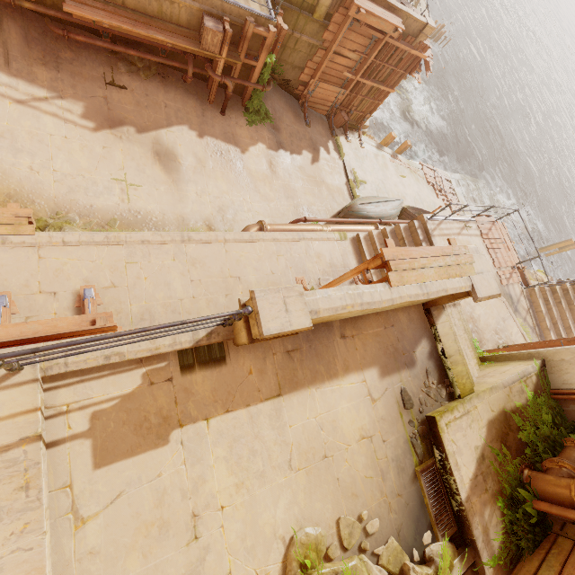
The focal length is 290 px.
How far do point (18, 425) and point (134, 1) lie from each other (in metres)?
10.8

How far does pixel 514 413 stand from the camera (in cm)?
607

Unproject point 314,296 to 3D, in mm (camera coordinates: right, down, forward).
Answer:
(323, 104, 3508)

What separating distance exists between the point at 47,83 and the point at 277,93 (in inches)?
343

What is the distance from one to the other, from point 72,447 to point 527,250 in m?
40.0

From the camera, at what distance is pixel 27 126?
24.2 feet

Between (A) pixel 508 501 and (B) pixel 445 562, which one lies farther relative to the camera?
(A) pixel 508 501

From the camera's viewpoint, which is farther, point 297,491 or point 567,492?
point 567,492

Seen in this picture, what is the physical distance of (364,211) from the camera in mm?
13133

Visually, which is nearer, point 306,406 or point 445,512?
point 306,406

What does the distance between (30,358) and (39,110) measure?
8.62m

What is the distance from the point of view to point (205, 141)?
1045cm

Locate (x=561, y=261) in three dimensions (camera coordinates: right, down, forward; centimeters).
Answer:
(3241, -303, 3406)

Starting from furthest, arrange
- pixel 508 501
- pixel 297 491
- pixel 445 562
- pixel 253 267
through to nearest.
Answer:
pixel 253 267, pixel 508 501, pixel 445 562, pixel 297 491

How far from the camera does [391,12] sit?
11.6 m

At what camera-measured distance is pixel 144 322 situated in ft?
22.1

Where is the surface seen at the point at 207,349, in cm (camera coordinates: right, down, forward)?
(-106, 83, 384)

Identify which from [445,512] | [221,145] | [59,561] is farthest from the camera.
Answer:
[221,145]

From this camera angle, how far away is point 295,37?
11.7 metres

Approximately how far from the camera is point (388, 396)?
4.96 metres

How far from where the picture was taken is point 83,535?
279 cm

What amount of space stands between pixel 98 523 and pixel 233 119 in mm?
12323

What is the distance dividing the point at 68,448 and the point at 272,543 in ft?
8.46
